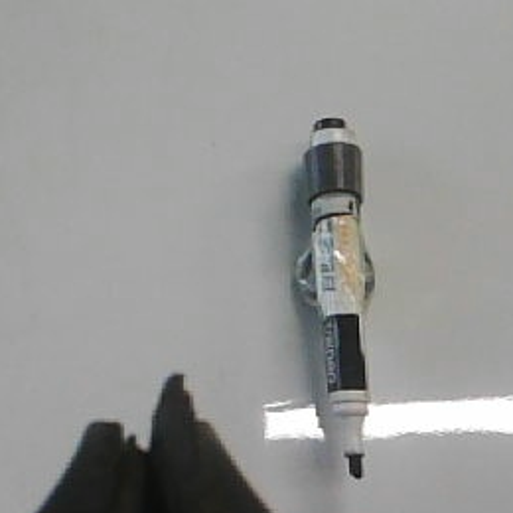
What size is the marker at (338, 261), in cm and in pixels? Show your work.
Real size ≈ 13.6 cm
Edges: (330, 118), (351, 475)
Size in the image = sqrt((351 - 330)^2 + (475 - 118)^2) = 358 px
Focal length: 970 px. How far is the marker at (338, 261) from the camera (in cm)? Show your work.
Depth = focal length * real size / size in the image = 970 * 13.6 / 358 = 36.8 cm
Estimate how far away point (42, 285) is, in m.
0.392
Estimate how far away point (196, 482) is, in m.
0.102
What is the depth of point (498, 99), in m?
0.399
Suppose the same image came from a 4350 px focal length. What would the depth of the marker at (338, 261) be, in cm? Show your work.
Depth = focal length * real size / size in the image = 4350 * 13.6 / 358 = 165.3 cm
